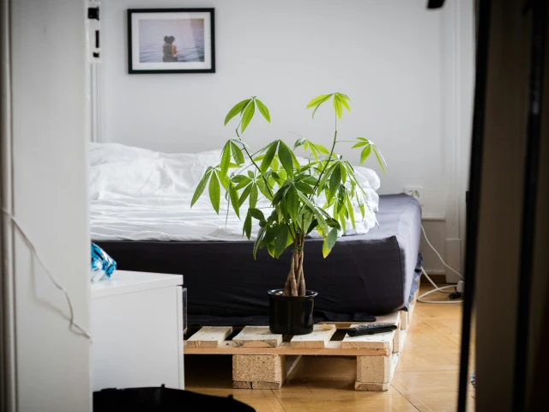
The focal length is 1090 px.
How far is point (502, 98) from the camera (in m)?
2.055
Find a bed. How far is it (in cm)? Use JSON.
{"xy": [232, 259], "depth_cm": 339.8}
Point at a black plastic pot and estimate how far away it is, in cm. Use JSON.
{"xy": [291, 312], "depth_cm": 325.9}
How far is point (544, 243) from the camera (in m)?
2.029
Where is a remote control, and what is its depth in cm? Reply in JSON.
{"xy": [370, 329], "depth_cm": 326.1}
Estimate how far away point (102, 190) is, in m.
4.259
